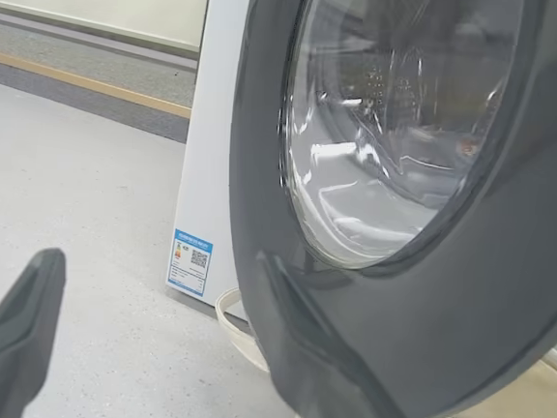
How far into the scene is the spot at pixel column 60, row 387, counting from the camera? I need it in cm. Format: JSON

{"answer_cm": 62.5}

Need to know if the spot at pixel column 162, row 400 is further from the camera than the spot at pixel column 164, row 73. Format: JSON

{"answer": false}

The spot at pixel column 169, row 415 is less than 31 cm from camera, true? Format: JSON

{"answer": false}

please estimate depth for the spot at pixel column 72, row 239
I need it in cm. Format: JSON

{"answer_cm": 92.7}

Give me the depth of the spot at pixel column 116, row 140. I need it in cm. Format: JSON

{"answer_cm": 141.9}

